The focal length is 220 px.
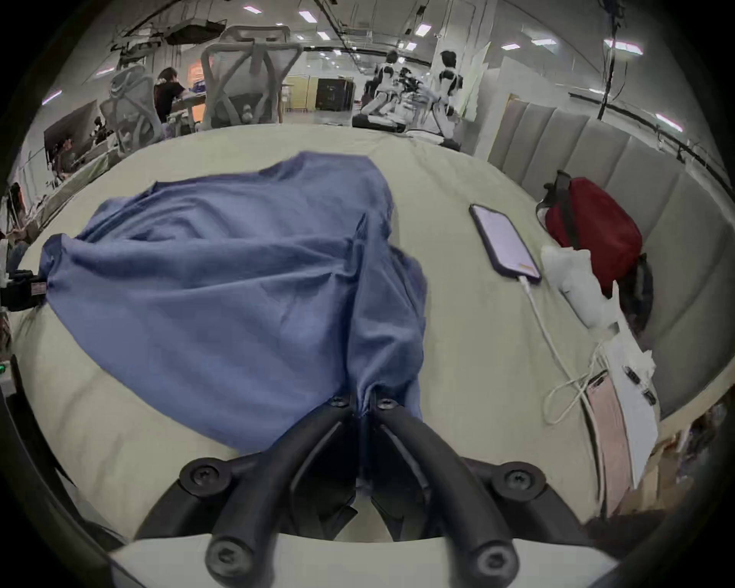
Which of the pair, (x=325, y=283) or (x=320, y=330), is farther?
(x=325, y=283)

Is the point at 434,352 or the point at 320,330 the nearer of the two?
the point at 320,330

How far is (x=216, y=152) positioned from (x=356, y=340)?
1.957 feet

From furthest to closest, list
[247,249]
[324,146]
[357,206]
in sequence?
[324,146]
[357,206]
[247,249]

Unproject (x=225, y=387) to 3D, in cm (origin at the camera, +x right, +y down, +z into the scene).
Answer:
(-7.6, 5.0, 9.3)

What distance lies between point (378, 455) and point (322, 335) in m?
0.07

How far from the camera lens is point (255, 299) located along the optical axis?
4.78 inches

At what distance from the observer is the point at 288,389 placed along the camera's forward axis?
0.10 meters

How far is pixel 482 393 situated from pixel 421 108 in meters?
3.76

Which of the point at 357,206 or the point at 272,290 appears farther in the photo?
the point at 357,206

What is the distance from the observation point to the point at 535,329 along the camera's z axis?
0.17 m

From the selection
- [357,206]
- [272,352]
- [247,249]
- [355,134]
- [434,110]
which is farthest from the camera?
[434,110]

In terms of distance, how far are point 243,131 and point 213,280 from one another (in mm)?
850

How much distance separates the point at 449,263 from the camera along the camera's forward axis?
0.692 ft

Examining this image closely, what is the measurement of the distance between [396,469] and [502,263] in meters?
0.23

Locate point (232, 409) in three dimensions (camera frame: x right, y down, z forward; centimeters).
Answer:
(-7.0, 5.9, 8.8)

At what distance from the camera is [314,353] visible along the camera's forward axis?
0.12 metres

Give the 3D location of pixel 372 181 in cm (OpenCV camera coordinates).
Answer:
(0.7, -15.6, 27.5)

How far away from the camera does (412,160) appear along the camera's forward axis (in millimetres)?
453

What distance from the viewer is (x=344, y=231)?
0.603ft

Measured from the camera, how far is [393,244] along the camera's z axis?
0.22 metres

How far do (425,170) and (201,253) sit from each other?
1.473 ft

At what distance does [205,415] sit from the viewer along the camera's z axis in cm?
8.1
